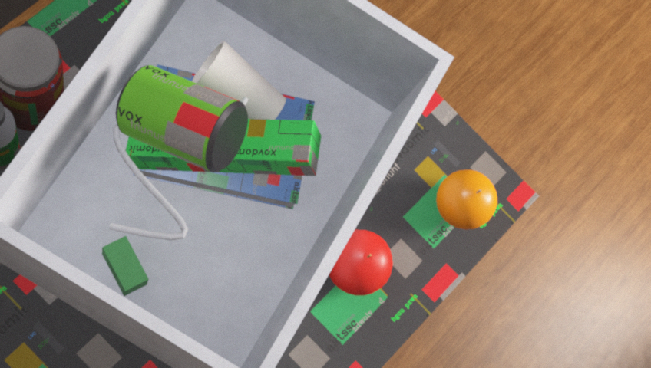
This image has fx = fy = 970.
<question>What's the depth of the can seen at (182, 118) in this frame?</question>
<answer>0.91 meters</answer>
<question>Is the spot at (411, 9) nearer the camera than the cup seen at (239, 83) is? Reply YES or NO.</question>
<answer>NO</answer>
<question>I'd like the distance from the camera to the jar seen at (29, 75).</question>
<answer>0.93 meters</answer>
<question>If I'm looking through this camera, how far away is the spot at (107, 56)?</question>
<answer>0.92 meters</answer>
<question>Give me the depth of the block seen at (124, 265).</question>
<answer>1.00 meters</answer>
